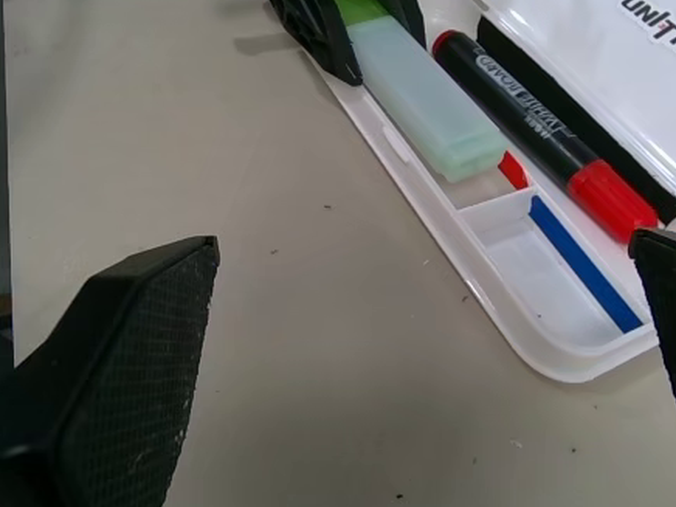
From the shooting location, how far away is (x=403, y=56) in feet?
0.822

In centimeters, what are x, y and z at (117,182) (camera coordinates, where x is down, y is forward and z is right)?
(-2.7, 22.9, -8.1)

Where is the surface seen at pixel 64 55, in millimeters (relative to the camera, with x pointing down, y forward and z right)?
(-87, 268, -120)

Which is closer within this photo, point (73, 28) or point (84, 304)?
point (84, 304)

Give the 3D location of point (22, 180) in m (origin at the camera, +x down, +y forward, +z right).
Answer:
(-0.026, 0.223, -0.112)

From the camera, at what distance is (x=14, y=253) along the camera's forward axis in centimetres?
20.5

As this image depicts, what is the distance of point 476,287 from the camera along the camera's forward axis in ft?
0.690

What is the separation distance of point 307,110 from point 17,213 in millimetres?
116

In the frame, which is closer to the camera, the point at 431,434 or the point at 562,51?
the point at 431,434

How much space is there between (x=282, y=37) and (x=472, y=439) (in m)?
0.199

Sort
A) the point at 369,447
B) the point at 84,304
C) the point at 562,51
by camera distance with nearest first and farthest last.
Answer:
the point at 84,304
the point at 369,447
the point at 562,51

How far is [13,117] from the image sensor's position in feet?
0.791

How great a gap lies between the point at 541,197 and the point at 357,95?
85 millimetres

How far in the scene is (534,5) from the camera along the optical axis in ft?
0.885

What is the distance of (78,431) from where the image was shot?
0.059m

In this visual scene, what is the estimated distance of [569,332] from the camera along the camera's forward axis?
0.204 meters

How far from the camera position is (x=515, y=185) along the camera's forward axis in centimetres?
23.9

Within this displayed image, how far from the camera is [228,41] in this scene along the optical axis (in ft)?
0.925

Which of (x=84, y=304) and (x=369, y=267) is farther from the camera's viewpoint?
(x=369, y=267)

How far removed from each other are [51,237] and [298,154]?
93mm

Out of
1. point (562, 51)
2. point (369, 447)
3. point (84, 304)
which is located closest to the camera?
point (84, 304)

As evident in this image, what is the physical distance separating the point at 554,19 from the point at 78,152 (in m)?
0.210

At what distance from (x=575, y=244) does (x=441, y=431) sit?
83mm
